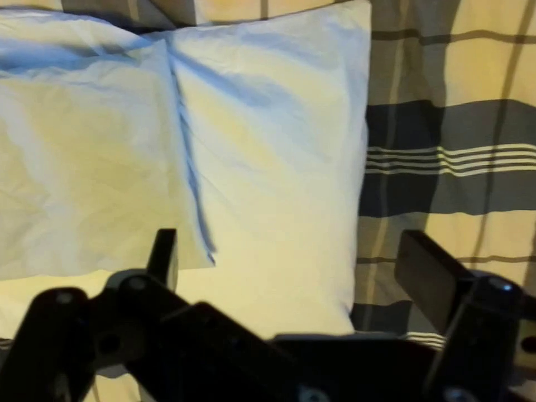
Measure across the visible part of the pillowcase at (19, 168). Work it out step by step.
Actual size ≈ 23.2 cm
Edge pixels: (5, 71), (36, 274)
Size in pixels = sqrt((36 - 5)^2 + (274 - 71)^2) = 205 px
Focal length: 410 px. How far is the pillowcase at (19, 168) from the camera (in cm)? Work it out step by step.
Distance from the camera = focal length * actual size / size in pixels = 410 * 23.2 / 205 = 46.4 cm
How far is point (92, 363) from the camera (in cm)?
11.3
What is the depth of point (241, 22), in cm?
44.9
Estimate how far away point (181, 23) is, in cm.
45.3
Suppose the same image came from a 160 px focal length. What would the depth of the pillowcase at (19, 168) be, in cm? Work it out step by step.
Distance from the camera = focal length * actual size / size in pixels = 160 * 23.2 / 205 = 18.1 cm
